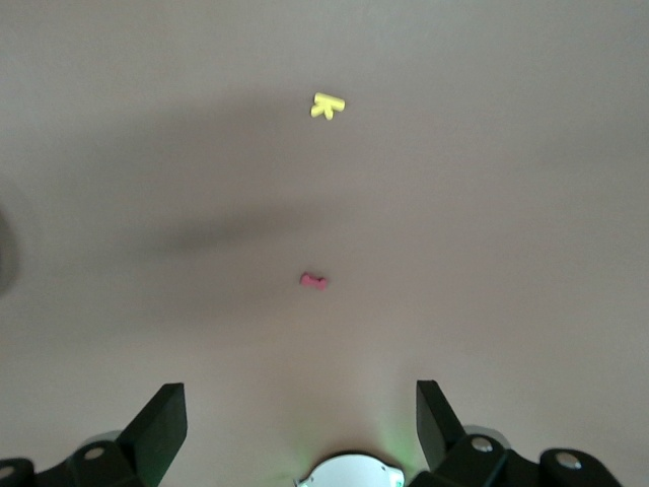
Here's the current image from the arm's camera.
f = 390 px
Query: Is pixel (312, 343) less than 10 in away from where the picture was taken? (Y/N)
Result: N
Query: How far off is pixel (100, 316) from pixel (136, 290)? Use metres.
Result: 0.067 m
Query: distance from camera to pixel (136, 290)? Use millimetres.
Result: 511 mm
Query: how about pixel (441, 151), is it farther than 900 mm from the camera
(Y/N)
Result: N
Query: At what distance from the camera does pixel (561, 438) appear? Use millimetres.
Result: 685 mm
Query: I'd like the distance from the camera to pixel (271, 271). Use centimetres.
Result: 51.0 cm
